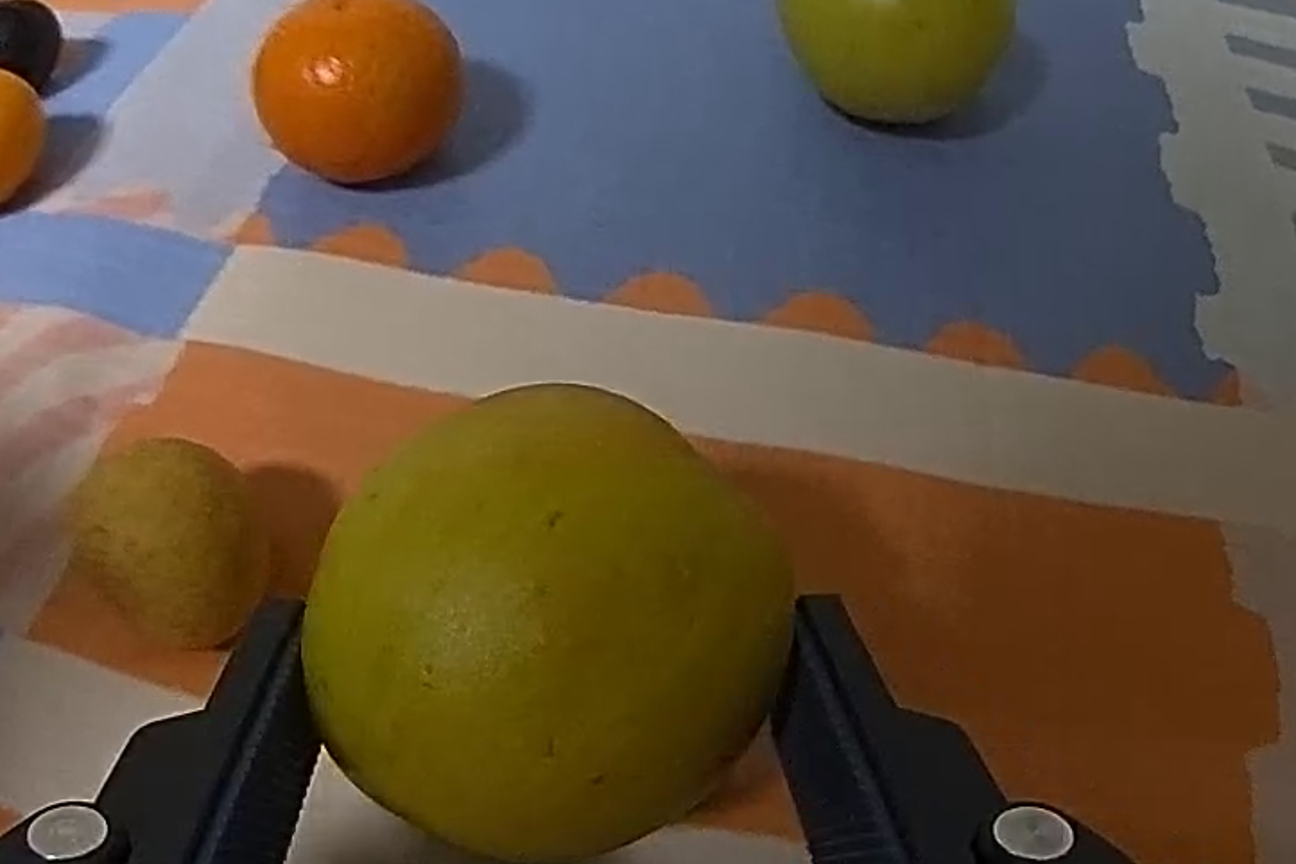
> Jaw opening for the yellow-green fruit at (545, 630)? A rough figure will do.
~4cm
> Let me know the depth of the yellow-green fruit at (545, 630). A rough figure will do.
~9cm
